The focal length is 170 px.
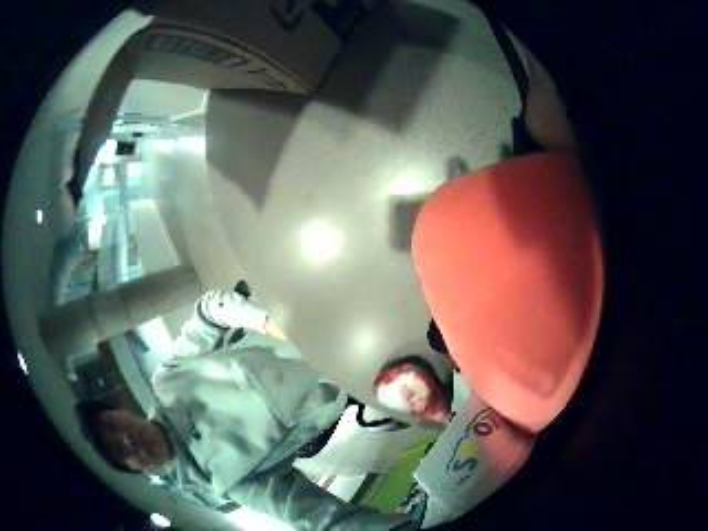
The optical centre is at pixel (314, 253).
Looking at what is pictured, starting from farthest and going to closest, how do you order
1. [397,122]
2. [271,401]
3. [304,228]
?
[271,401] → [304,228] → [397,122]

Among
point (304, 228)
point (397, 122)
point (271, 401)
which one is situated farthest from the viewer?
point (271, 401)

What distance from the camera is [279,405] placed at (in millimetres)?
282

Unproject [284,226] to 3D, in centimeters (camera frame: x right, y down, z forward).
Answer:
(-2.8, -2.6, 15.8)

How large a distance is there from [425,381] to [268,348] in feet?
1.31

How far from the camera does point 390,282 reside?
0.12 metres

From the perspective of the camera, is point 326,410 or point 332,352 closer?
point 332,352

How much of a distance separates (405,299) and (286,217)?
0.12 m

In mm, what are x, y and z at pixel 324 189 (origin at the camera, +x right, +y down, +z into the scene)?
(8, -50, 128)

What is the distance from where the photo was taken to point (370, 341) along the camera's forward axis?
5.43 inches

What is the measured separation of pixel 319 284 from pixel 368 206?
0.08 meters

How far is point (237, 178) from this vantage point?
0.18m

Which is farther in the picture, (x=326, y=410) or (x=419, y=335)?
(x=326, y=410)

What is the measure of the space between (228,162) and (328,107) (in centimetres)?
14.1

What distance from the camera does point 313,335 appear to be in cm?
17.3

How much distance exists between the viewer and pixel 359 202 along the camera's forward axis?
0.12m

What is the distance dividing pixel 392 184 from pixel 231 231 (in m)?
0.19

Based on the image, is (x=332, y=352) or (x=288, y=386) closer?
(x=332, y=352)

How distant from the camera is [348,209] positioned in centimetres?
12.1

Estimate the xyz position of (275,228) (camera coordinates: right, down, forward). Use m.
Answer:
(-0.038, -0.025, 0.164)

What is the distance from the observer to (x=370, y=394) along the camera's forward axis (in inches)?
6.03

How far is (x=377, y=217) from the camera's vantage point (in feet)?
0.37

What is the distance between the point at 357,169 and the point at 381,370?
17.6 centimetres
